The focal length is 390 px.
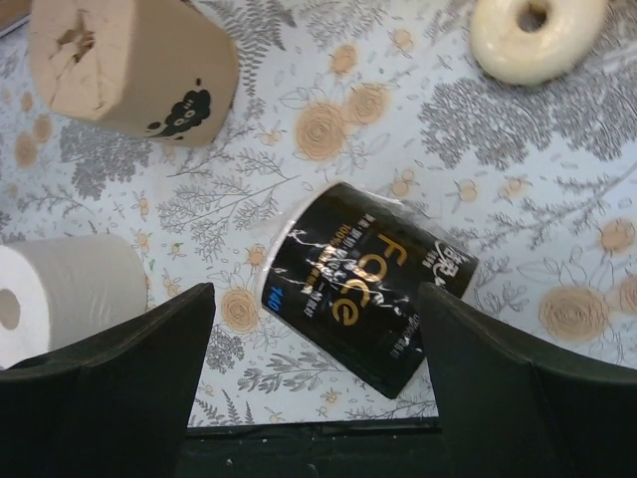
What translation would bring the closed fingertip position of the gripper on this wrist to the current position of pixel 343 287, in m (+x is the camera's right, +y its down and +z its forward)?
(0.015, 0.004, 0.059)

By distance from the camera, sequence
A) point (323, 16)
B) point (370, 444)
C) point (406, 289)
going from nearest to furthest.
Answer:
1. point (406, 289)
2. point (323, 16)
3. point (370, 444)

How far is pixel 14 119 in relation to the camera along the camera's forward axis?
1.461 ft

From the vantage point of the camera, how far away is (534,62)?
0.729ft

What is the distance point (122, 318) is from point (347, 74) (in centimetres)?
29.8

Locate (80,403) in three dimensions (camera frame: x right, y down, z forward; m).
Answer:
(-0.041, 0.027, 0.066)

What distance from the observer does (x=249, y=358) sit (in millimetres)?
356

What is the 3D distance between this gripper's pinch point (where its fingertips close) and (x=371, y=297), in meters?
0.062

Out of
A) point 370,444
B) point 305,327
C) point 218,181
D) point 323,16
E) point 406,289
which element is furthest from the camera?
point 218,181

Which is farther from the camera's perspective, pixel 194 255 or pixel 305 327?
pixel 194 255

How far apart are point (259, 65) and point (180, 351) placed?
0.274 metres

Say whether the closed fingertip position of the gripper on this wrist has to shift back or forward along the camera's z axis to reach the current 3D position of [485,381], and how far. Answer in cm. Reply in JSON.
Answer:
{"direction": "back", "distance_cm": 6.0}

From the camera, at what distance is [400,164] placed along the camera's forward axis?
0.937 ft

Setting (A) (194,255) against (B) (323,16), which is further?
(A) (194,255)

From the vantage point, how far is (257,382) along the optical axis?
35.5 centimetres

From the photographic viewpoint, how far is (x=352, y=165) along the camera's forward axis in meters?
0.300

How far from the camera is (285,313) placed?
231 millimetres

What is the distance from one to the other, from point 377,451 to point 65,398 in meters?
0.307

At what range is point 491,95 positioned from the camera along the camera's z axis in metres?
0.258

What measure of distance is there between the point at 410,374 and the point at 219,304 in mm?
213

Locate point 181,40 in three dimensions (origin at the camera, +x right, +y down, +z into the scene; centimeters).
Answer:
(-9.4, -13.9, 26.6)

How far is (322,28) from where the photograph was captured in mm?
297

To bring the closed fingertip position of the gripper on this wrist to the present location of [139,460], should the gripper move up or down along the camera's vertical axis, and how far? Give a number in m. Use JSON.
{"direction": "down", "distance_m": 0.030}

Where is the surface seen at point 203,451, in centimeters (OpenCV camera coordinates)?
(-11.7, 21.1, 39.3)

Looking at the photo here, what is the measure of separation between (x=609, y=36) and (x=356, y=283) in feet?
0.696

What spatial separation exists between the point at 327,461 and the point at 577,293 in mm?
241

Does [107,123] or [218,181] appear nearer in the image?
[107,123]
